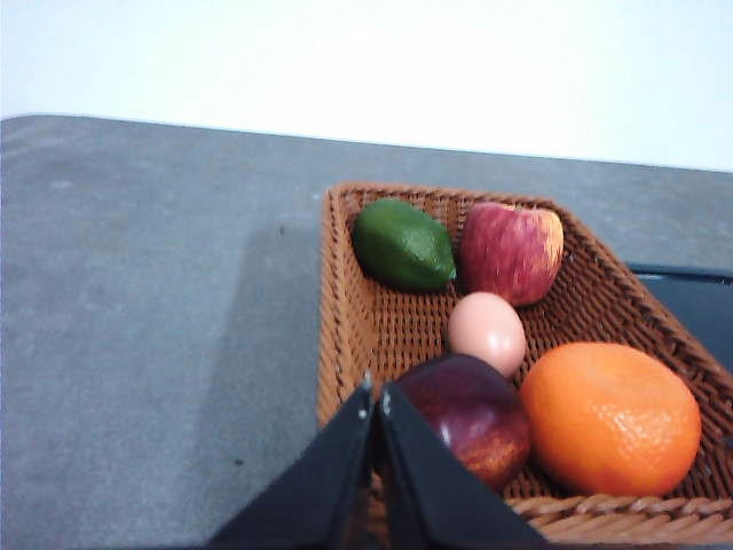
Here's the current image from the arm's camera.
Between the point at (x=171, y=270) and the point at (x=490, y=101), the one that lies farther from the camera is the point at (x=490, y=101).
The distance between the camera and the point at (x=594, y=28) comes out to 66.5 cm.
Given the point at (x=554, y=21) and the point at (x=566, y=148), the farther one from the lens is the point at (x=566, y=148).
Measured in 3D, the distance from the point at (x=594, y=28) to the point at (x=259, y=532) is 74.6 cm.
